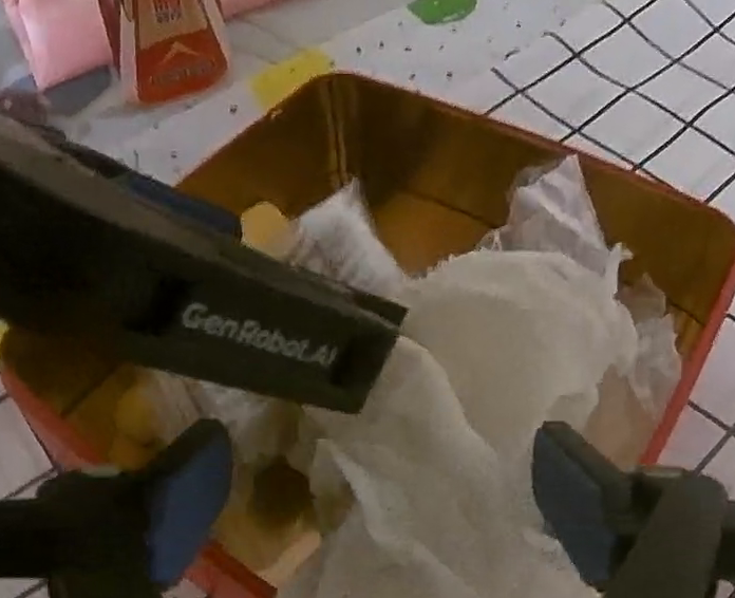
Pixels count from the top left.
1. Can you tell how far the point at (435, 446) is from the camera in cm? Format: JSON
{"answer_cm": 16.6}
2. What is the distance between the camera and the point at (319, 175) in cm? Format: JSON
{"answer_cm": 34.0}
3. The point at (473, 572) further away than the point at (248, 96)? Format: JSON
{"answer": false}
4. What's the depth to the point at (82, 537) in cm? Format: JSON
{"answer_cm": 7.9}
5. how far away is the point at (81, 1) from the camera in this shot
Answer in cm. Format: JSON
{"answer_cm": 46.1}
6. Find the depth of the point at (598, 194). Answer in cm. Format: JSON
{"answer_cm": 27.7}
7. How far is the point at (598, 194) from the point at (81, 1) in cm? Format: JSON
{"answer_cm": 36.1}
